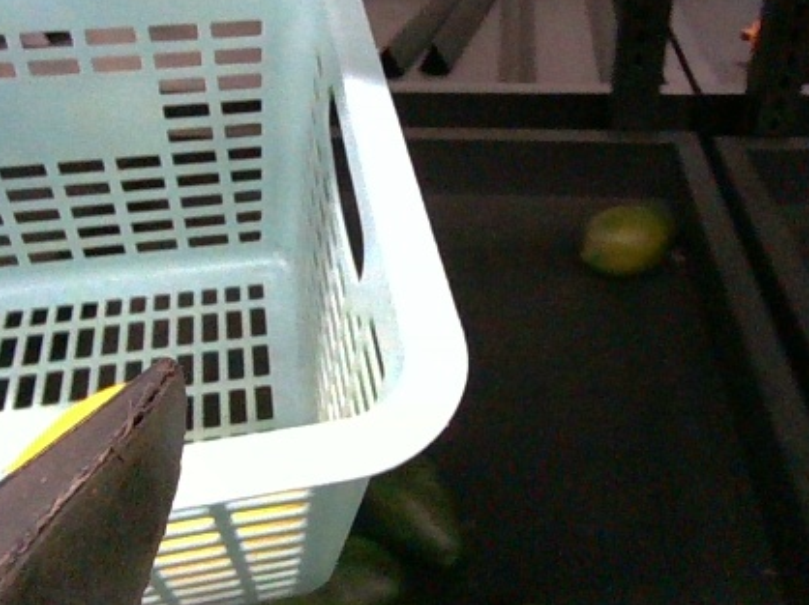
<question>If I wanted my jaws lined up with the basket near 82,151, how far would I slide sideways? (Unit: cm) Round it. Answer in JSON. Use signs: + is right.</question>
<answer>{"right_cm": -20}</answer>
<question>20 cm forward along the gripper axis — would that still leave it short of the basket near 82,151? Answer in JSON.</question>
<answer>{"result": true}</answer>
